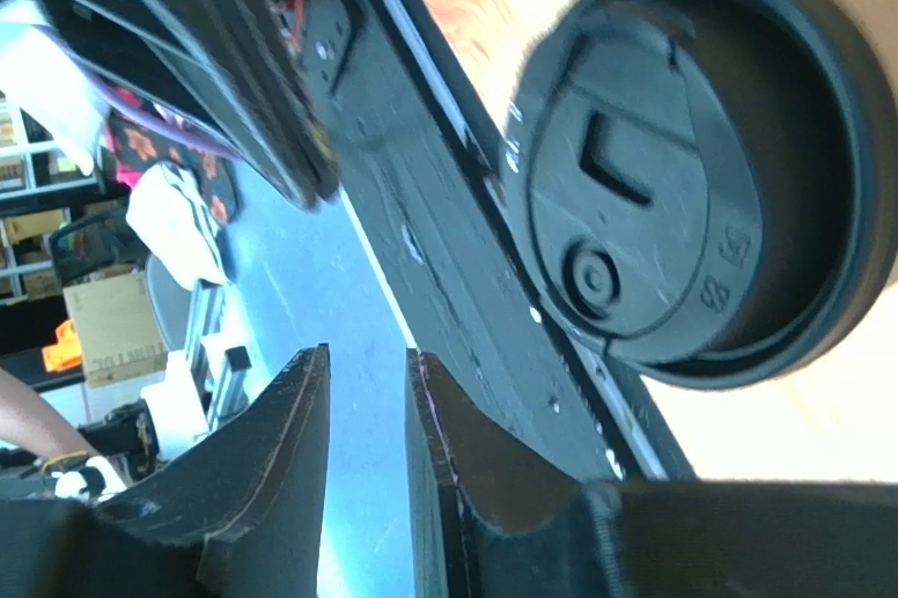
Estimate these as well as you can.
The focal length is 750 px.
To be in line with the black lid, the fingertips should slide 5.9 centimeters right.
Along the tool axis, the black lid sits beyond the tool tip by 1.4 centimeters.
